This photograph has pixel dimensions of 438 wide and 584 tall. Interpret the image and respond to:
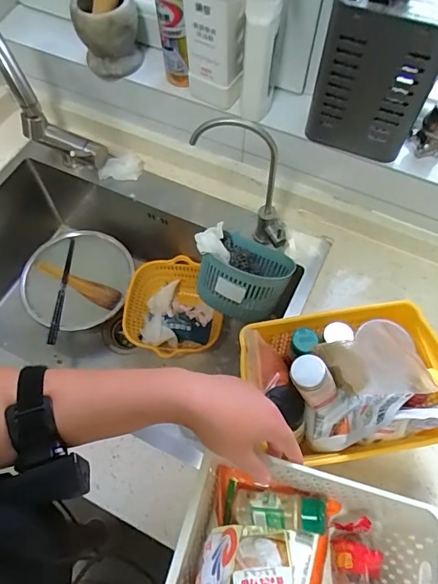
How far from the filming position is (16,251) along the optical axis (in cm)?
109.4

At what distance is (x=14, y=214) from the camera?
3.289ft

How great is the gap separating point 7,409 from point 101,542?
0.933 meters

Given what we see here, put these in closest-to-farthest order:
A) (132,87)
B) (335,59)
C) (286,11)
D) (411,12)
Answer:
(411,12) → (335,59) → (286,11) → (132,87)

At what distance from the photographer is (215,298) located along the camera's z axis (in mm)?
708

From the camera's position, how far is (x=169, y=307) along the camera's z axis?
2.956 ft

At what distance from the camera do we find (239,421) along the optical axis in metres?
0.391

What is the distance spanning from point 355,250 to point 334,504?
0.415 meters

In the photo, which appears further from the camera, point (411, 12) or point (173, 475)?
point (173, 475)

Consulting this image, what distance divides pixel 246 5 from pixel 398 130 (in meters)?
0.267

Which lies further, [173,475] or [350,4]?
[173,475]

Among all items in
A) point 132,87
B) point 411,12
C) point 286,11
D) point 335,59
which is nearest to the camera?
point 411,12

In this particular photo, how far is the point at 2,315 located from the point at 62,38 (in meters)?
0.562

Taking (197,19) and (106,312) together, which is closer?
(197,19)

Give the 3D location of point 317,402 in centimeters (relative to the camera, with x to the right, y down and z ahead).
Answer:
(12.1, 13.7, 51.7)

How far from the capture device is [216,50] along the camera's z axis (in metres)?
0.628

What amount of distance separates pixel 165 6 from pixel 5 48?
0.809 ft

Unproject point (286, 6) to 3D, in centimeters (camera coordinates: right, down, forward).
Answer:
(9.5, -40.3, 60.0)

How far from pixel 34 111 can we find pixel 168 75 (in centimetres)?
28.7

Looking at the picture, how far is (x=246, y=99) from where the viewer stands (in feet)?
2.248

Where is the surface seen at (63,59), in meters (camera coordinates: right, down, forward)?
(-0.282, -0.421, 0.764)

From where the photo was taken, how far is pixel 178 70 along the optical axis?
27.37 inches

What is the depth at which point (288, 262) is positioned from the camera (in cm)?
74.7
